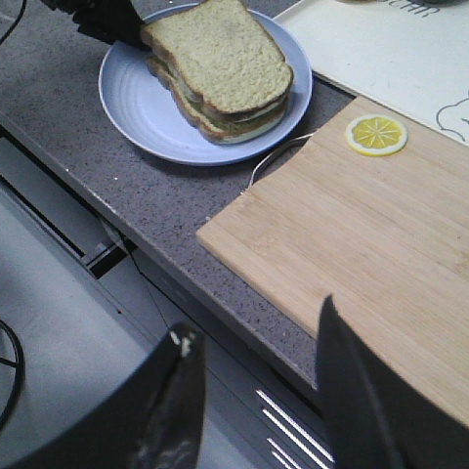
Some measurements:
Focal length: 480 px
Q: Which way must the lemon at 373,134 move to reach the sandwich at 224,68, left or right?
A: left
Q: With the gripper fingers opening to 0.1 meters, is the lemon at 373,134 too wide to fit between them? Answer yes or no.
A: no
